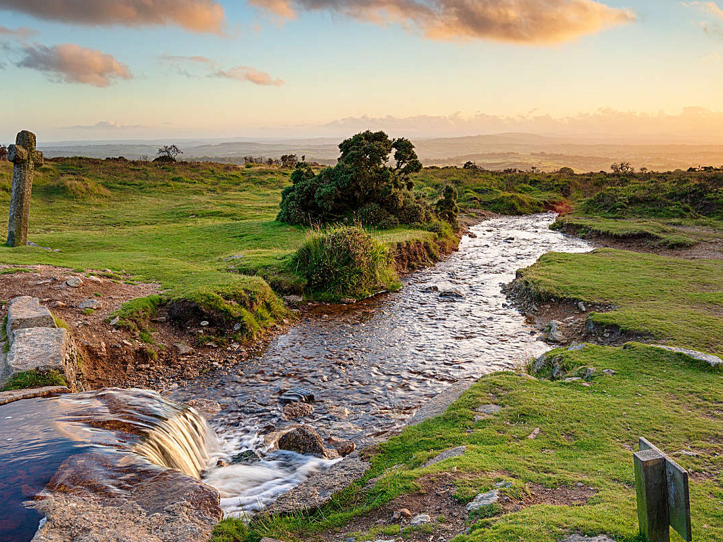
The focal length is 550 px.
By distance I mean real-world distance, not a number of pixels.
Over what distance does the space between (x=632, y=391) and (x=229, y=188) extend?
37.8m

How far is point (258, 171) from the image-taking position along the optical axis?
50435 mm

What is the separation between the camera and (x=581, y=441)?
6267 mm

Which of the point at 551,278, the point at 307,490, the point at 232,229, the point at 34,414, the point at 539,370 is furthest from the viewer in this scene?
the point at 232,229

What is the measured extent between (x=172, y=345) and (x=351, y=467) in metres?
6.54

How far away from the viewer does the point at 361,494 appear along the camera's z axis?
5.82m

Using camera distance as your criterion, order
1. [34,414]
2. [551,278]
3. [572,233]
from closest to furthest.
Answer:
[34,414] < [551,278] < [572,233]

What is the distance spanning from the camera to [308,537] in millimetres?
5186

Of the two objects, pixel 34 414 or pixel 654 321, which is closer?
pixel 34 414

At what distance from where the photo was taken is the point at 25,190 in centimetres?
1874

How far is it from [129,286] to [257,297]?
319 centimetres

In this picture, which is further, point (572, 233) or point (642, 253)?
point (572, 233)

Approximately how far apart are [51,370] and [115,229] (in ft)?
57.6

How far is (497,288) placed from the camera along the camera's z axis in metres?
17.5

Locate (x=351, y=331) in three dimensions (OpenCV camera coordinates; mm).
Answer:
(-215, 1482, 13481)

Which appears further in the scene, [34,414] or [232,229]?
[232,229]

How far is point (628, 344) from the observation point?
935 centimetres

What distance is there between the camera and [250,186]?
42.6 metres

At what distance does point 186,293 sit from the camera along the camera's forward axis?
13119 mm

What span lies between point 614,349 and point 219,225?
1983 centimetres

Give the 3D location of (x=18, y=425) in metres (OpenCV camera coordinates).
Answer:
(-4.21, 1.90, 7.05)

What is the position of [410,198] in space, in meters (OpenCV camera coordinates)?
(2.39, -3.45, 26.11)

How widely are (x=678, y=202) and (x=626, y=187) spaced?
553 cm
